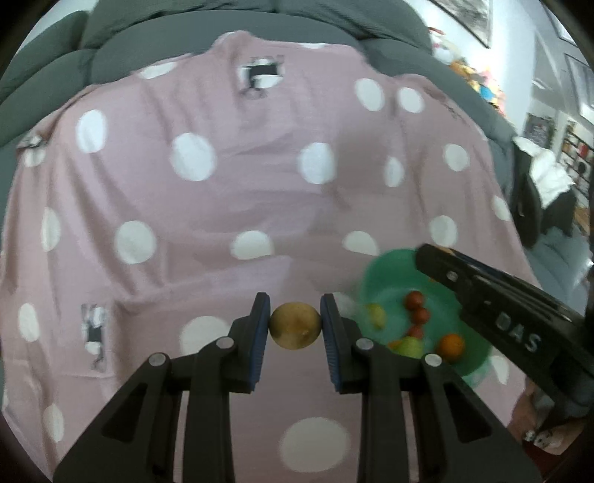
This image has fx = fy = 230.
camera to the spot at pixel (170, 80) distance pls around 23.7 centimetres
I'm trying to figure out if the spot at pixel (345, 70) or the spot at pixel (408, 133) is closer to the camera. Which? the spot at pixel (345, 70)
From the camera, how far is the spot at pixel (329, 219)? around 42.4 centimetres
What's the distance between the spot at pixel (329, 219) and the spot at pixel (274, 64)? around 29.9 centimetres
